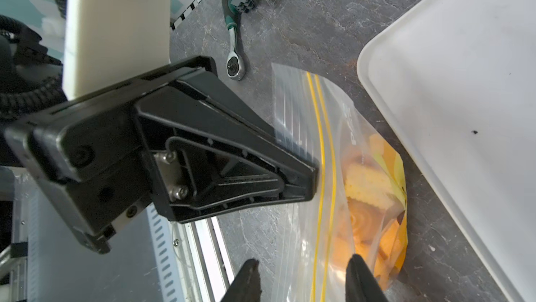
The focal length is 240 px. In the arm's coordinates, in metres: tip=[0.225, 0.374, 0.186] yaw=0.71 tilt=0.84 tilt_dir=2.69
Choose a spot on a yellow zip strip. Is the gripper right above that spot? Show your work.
Yellow zip strip: pixel (323, 159)
Where the gripper would land: (369, 241)
Gap right in the picture ≈ 0.007 m (as if seen from straight overhead; perspective puts the point's pixel left of the landing spot)
Gap up in the picture ≈ 0.045 m
Picture right, in the arm's axes = (cos(yaw), sin(yaw)) = (cos(0.71), sin(0.71)) = (0.758, 0.652)
Picture up, in the arm's axes = (-sin(yaw), cos(yaw)) = (-0.652, 0.758)
Move = gap right × picture right + gap up × picture up = 0.007 × (0.758, 0.652) + 0.045 × (-0.652, 0.758) = (-0.024, 0.039) m
New position = tip + move = (0.225, 0.374) + (-0.024, 0.039) = (0.201, 0.413) m
Distance to move = √((-0.024)² + 0.039²) = 0.046 m
Lined up (within 0.02 m)? 0.046 ≥ 0.02, so no
